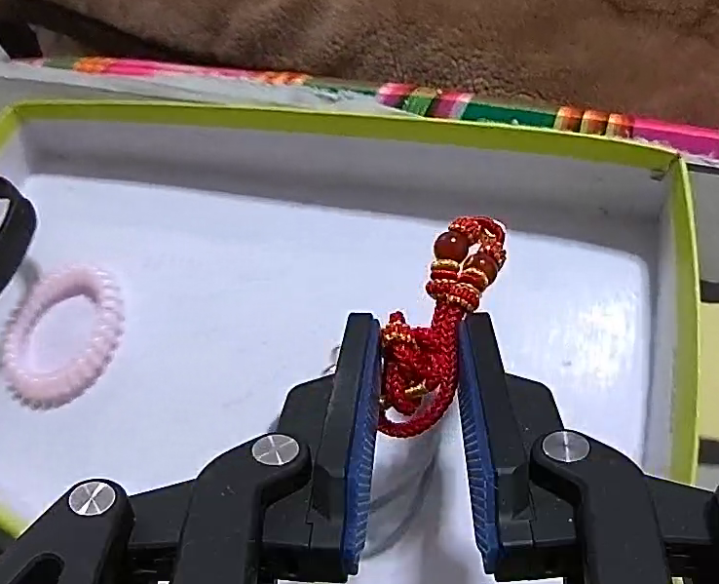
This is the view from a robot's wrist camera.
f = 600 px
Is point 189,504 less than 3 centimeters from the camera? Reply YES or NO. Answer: NO.
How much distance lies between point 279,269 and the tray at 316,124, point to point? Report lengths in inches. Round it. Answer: 2 inches.
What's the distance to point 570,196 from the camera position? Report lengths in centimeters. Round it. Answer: 18 centimeters.
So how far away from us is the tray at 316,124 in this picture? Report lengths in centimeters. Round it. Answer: 19 centimeters.
